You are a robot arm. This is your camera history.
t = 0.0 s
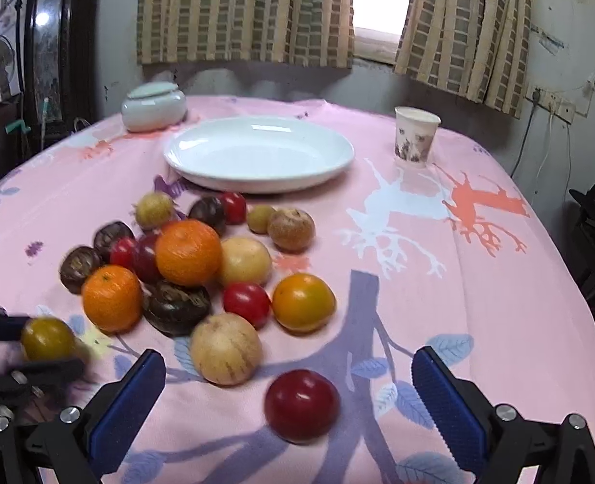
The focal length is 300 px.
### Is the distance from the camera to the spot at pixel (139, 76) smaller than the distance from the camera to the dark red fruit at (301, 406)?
No.

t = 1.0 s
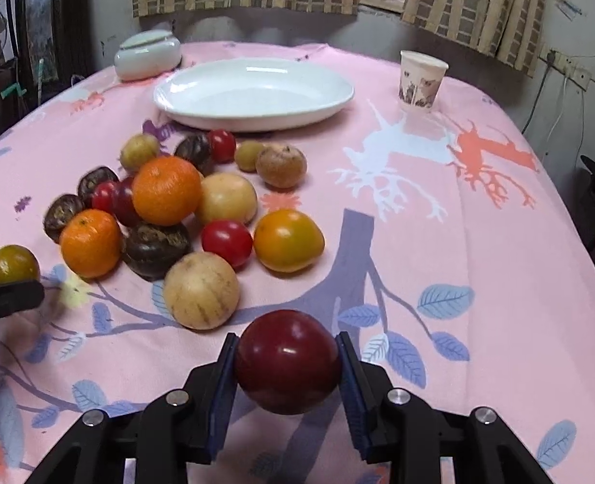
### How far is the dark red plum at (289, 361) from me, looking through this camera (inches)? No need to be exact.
~3 inches.

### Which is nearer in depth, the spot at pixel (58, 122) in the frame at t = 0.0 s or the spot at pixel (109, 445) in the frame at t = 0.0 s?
The spot at pixel (109, 445) in the frame at t = 0.0 s.

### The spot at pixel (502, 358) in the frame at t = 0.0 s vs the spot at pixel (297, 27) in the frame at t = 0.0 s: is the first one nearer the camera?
Yes.

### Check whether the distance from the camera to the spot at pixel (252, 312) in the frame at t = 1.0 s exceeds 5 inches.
Yes.

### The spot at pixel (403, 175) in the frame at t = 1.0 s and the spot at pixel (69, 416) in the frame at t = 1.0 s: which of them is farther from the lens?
The spot at pixel (403, 175) in the frame at t = 1.0 s.

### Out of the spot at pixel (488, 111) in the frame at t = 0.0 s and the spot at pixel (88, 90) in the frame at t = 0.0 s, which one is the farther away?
The spot at pixel (88, 90) in the frame at t = 0.0 s.

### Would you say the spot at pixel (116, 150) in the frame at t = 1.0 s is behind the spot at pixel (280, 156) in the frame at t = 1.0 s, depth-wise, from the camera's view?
Yes.

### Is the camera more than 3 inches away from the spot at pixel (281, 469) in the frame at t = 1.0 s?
Yes.

